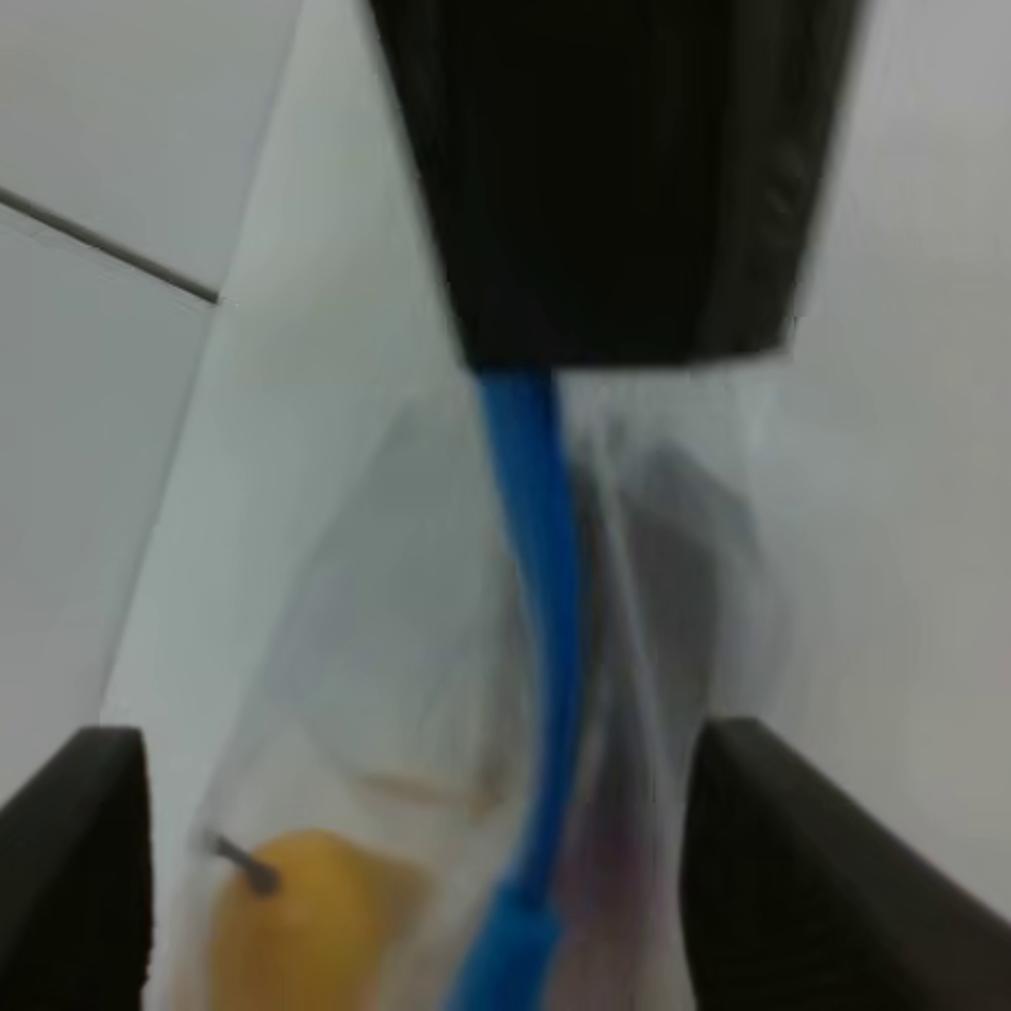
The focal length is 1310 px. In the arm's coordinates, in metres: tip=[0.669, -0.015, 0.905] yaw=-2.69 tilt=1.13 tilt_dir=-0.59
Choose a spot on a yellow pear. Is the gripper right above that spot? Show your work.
Yellow pear: at (302, 914)
Where the gripper would land: right of the picture
Gap right in the picture ~ -0.134 m
Gap up in the picture ~ 0.022 m
Picture right, in the arm's axes = (cos(yaw), sin(yaw)) = (cos(-2.69), sin(-2.69)) = (-0.900, -0.436)
Picture up, in the arm's axes = (-sin(yaw), cos(yaw)) = (0.436, -0.900)
Move = gap right * picture right + gap up * picture up = -0.134 * (-0.900, -0.436) + 0.022 * (0.436, -0.900) = (0.130, 0.039) m
Goal = tip + move = (0.669, -0.015) + (0.130, 0.039) = (0.799, 0.024) m
Length of the move = sqrt(0.130**2 + 0.039**2) = 0.136 m
Lined up (within 0.02 m)? 0.136 >= 0.02, so no
